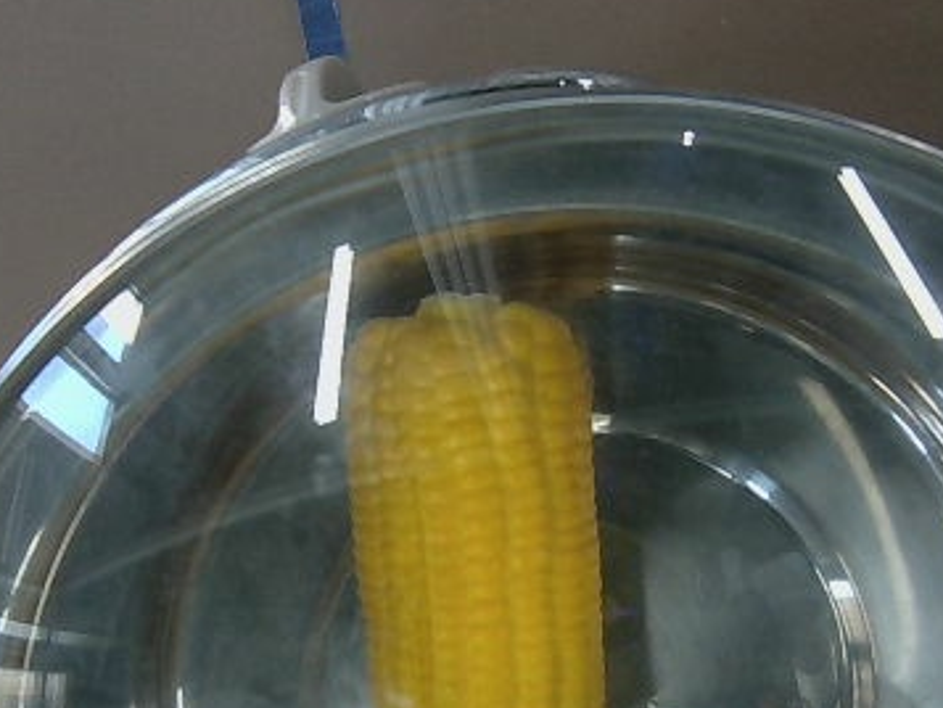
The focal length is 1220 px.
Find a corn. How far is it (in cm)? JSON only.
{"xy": [471, 389], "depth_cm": 22.4}
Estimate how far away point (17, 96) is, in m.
0.32
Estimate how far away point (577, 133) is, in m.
0.18
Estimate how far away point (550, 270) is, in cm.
21.5
